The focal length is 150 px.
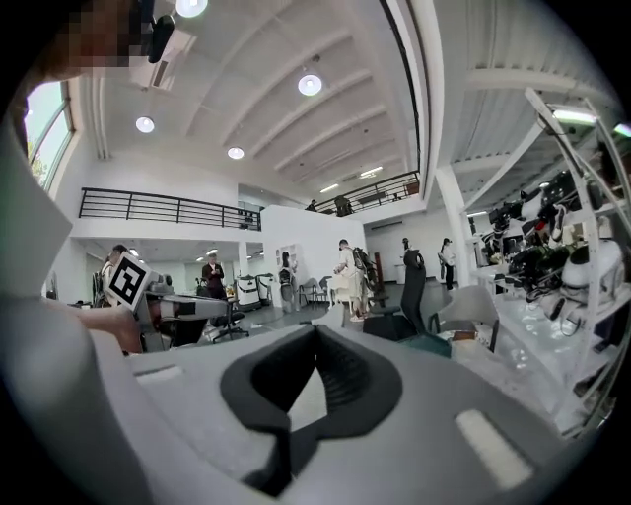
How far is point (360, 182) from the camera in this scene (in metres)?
7.784

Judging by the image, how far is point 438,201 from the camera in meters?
3.513

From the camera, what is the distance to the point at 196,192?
4.053 m

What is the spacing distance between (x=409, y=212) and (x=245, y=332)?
17.568ft

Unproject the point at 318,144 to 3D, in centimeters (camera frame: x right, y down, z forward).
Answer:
(14.5, -457.0, 556.4)

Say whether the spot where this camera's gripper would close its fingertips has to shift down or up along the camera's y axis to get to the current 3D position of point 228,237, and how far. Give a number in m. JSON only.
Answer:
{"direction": "up", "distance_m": 0.539}

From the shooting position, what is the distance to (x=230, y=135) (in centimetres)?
433.7

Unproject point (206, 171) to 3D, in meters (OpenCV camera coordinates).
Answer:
(-3.971, -2.922, 4.315)

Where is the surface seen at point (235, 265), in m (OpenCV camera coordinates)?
(-3.761, 0.683, 6.446)

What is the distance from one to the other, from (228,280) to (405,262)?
275.86 inches

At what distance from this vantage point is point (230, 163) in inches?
198.41

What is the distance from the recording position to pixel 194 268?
627.6cm

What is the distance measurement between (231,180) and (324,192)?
217.30 inches

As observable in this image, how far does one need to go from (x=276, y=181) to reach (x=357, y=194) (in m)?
3.919

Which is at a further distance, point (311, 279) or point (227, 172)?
point (227, 172)

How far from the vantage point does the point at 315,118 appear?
14.353 ft

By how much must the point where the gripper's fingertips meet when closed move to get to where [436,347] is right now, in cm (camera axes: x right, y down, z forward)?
(41.9, 27.7, 26.4)

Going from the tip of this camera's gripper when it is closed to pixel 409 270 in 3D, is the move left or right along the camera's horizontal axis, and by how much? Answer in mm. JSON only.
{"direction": "right", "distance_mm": 982}

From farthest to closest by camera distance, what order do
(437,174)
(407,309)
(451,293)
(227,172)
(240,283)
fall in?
(227,172) > (240,283) > (451,293) > (437,174) > (407,309)

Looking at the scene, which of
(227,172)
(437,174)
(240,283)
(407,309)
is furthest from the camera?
(227,172)

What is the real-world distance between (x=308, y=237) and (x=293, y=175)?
186.44 inches

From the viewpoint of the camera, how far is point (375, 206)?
5.086m

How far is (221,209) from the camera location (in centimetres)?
472.5

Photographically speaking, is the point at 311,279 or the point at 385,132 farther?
the point at 385,132

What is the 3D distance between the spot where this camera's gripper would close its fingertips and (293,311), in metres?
4.106

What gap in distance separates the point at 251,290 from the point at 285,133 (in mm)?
5913

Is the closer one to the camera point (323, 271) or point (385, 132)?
point (323, 271)
